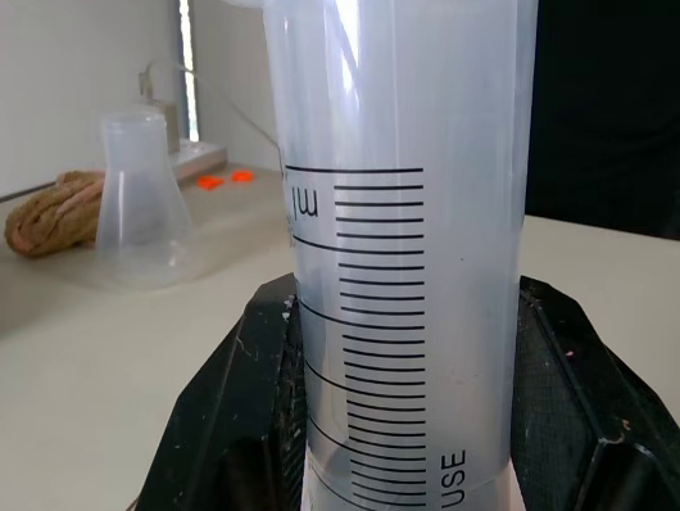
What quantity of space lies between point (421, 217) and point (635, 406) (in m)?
0.035

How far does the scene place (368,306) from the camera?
0.071 meters

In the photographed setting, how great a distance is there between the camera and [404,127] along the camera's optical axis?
0.065 metres

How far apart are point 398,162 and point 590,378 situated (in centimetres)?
3.7

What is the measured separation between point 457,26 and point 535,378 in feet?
0.163

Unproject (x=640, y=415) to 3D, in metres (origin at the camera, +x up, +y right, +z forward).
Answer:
(-0.019, 0.037, 0.060)

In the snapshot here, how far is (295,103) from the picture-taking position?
71mm

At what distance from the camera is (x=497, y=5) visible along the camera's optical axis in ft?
0.207

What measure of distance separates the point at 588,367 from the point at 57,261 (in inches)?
18.43

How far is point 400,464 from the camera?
7.8 cm

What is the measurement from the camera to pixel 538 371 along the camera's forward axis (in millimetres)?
72

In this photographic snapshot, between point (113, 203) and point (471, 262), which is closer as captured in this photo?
point (471, 262)

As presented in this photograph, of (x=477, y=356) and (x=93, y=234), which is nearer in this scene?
(x=477, y=356)

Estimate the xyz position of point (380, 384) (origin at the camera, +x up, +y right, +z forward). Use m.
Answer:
(-0.019, 0.006, 0.075)

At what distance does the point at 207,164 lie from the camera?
688 mm

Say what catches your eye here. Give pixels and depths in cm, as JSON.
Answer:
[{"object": "frosted flask", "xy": [140, 203], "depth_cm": 40.0}, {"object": "syringe", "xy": [402, 257], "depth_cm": 6.8}]

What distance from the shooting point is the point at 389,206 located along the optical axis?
67 millimetres
